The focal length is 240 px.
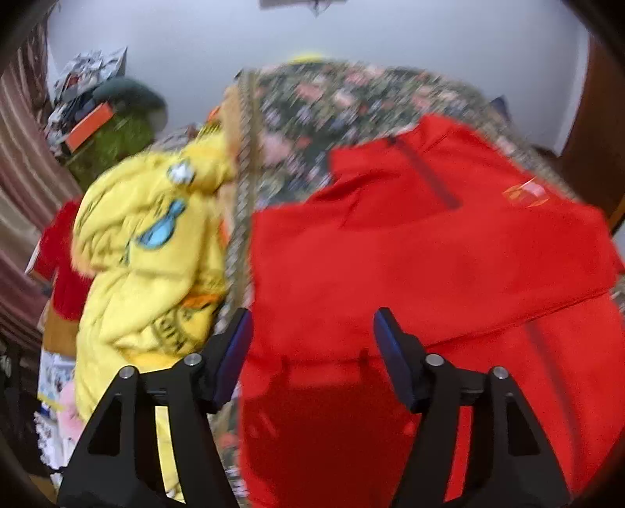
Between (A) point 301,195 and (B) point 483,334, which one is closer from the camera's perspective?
(B) point 483,334

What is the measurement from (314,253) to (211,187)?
0.622ft

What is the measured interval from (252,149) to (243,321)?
31.1cm

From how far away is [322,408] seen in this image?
0.168 m

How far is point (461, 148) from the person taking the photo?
0.292 meters

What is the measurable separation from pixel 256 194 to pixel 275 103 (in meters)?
0.163

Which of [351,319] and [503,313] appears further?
[351,319]

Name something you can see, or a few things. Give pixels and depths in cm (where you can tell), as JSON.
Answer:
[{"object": "orange box", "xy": [90, 125]}, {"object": "yellow cartoon-print fleece blanket", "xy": [148, 250], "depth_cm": 21.6}]

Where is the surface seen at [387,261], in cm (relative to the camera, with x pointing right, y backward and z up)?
(8.2, -25.6, -1.1)

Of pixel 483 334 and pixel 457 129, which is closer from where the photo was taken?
pixel 483 334

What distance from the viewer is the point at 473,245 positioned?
20.8 cm

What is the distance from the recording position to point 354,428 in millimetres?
149

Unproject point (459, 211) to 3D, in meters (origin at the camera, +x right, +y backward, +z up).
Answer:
(0.170, -0.240, 0.046)

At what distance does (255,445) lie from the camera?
0.156 meters

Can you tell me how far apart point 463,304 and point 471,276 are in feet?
0.105

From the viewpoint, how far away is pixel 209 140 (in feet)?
1.122

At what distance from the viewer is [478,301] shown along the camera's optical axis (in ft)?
0.568

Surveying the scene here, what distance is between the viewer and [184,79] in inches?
36.50
